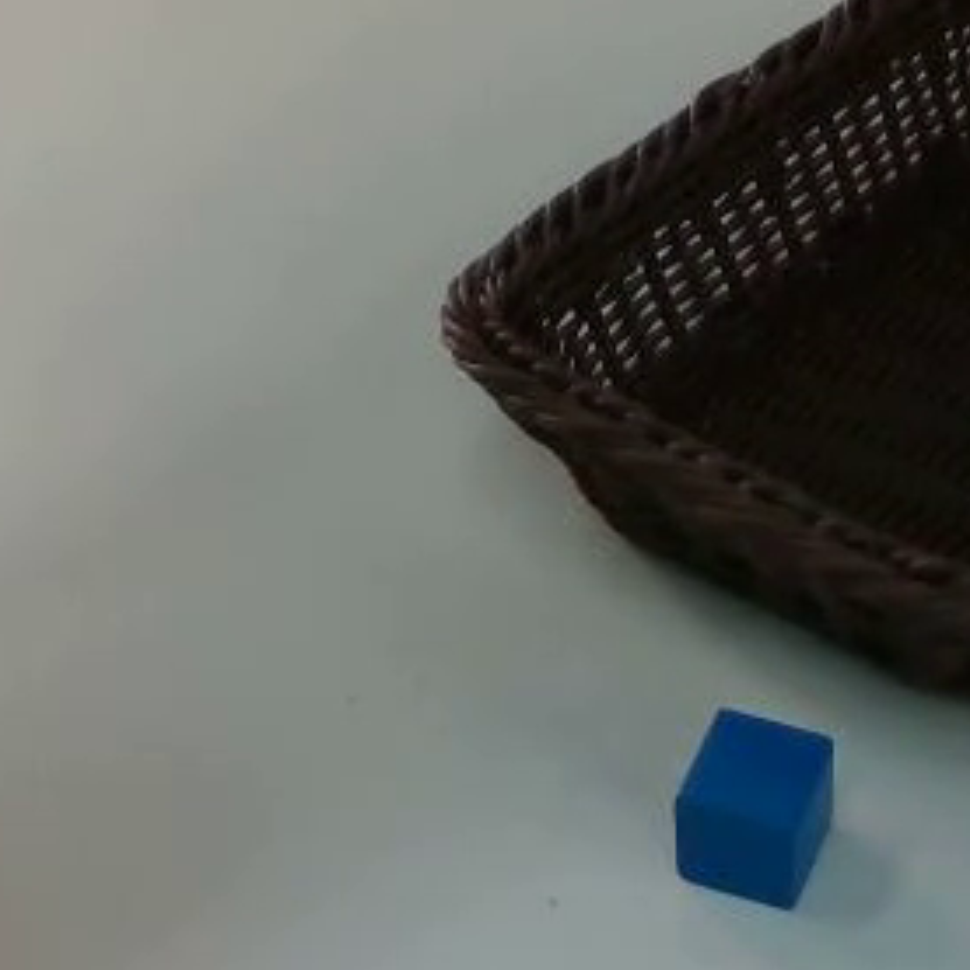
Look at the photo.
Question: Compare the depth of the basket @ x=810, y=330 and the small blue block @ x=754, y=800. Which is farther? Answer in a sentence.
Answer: My answer is the basket.

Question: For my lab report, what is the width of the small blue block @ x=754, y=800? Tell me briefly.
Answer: About 35 millimetres across.

